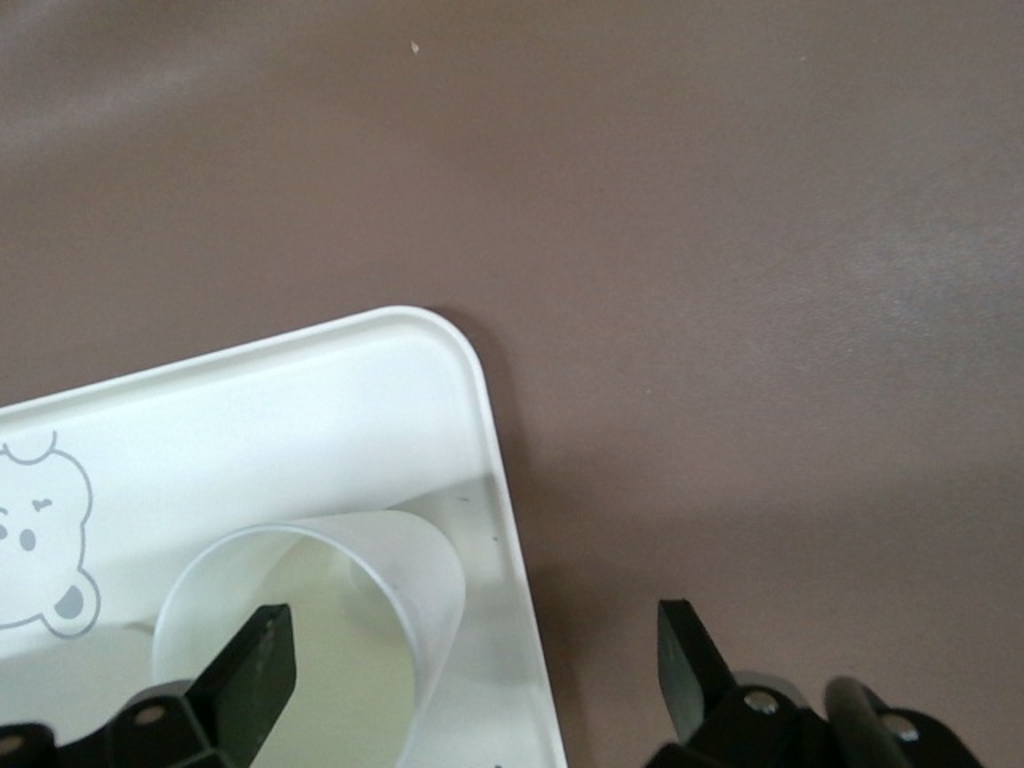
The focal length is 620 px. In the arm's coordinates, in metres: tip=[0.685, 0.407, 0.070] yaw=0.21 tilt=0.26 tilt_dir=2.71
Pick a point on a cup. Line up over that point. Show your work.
Cup: at (400, 608)
Going straight down, the gripper lands at: (520, 557)
Error right in the picture ~ -0.018 m
Error up in the picture ~ 0.002 m
Picture right, in the arm's axes = (cos(yaw), sin(yaw)) = (cos(0.21), sin(0.21)) = (0.978, 0.208)
Picture up, in the arm's axes = (-sin(yaw), cos(yaw)) = (-0.208, 0.978)
Move = error right * picture right + error up * picture up = -0.018 * (0.978, 0.208) + 0.002 * (-0.208, 0.978) = (-0.018, -0.002) m
Goal = tip + move = (0.685, 0.407) + (-0.018, -0.002) = (0.667, 0.405) m
Distance to move = sqrt((-0.018)**2 + (-0.002)**2) = 0.018 m
Already lined up (within 0.02 m)? 0.018 < 0.02, so yes
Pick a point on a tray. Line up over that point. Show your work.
Tray: at (360, 412)
Going straight down, the gripper lands at: (520, 557)
Error right in the picture ~ -0.063 m
Error up in the picture ~ 0.053 m
Picture right, in the arm's axes = (cos(yaw), sin(yaw)) = (cos(0.21), sin(0.21)) = (0.978, 0.208)
Picture up, in the arm's axes = (-sin(yaw), cos(yaw)) = (-0.208, 0.978)
Move = error right * picture right + error up * picture up = -0.063 * (0.978, 0.208) + 0.053 * (-0.208, 0.978) = (-0.073, 0.039) m
Goal = tip + move = (0.685, 0.407) + (-0.073, 0.039) = (0.612, 0.446) m
Distance to move = sqrt((-0.073)**2 + 0.039**2) = 0.083 m
Already lined up (within 0.02 m)? 0.083 >= 0.02, so no
